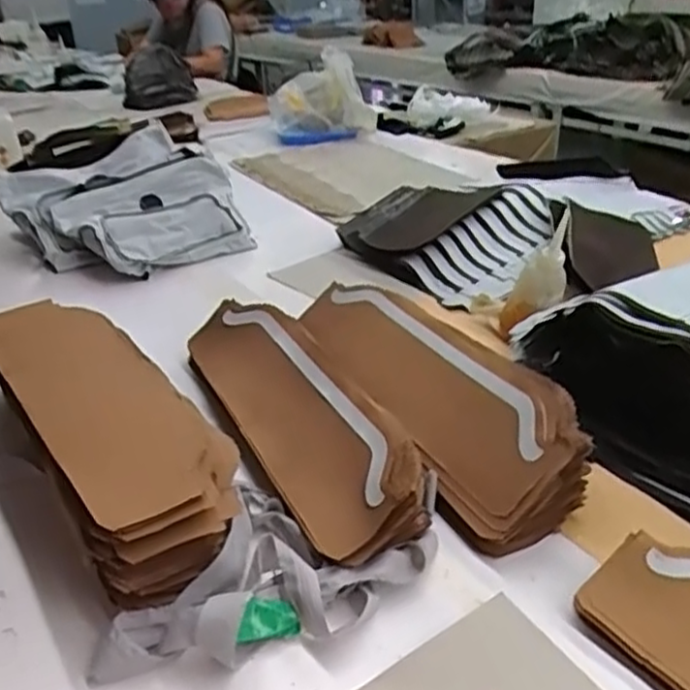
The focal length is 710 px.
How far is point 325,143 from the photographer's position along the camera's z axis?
1728 mm

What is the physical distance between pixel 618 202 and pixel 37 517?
39.30 inches

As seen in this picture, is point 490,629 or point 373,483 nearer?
point 490,629

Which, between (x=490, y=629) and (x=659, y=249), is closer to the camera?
(x=490, y=629)

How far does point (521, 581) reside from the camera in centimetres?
55.8

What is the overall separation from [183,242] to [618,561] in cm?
80.3

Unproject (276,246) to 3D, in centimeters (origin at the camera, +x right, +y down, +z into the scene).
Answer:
(-11.8, -17.1, 122.7)

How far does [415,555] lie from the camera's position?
567mm

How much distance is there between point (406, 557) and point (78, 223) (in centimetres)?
75.0

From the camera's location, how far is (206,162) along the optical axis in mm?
1230

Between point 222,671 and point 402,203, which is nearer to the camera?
point 222,671

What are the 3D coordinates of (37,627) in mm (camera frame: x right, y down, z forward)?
(-230, 212, 530)

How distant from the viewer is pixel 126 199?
112.3 cm

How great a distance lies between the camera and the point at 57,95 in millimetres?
2128

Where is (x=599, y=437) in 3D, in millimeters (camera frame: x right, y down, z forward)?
(240, 87, 669)

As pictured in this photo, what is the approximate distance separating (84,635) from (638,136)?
8.287 ft

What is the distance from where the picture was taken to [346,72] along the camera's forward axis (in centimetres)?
200.0

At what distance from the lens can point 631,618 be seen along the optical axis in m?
0.515

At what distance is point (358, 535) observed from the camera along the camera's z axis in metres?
0.550

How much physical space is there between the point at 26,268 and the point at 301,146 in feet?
2.654

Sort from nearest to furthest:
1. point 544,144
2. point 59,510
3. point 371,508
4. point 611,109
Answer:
1. point 371,508
2. point 59,510
3. point 544,144
4. point 611,109

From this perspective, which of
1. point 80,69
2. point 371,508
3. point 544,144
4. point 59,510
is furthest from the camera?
point 80,69

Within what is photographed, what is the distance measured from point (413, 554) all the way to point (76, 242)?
758 mm
